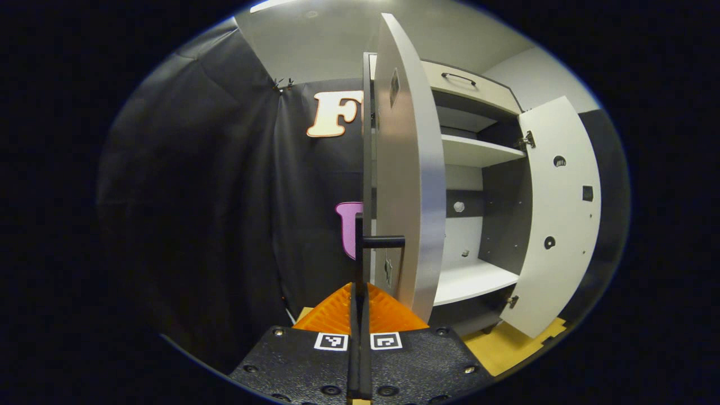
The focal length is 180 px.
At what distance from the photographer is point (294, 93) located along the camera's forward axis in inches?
29.32

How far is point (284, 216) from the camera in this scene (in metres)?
0.75

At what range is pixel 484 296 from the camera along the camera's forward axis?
0.51 m

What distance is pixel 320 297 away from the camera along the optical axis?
2.540 feet

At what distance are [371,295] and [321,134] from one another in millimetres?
758

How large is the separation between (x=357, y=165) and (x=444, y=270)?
1.909 feet

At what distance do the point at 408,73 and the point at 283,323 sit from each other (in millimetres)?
1047

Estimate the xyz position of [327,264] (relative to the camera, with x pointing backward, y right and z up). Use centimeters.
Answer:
(-76.6, -14.8, -30.1)

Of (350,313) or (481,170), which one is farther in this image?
(481,170)

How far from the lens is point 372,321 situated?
80mm

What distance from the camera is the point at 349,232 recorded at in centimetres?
74.6

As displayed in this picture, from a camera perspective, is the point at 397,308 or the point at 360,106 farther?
the point at 360,106

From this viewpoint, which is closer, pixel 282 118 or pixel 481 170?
pixel 481 170

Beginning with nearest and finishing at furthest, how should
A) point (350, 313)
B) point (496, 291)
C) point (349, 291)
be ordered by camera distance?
point (350, 313), point (349, 291), point (496, 291)

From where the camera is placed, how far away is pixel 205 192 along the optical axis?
0.34 m

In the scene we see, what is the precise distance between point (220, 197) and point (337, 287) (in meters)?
0.67

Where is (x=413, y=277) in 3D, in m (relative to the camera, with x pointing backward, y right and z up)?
(-0.093, 0.031, -0.047)

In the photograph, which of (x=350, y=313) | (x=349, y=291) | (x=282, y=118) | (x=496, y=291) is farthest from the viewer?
(x=282, y=118)

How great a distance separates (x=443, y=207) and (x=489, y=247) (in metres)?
0.70

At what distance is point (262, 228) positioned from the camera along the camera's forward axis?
25.69 inches

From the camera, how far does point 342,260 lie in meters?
0.77

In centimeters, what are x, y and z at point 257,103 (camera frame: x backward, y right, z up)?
(-53.9, -41.9, 47.5)

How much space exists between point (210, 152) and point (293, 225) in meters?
0.50
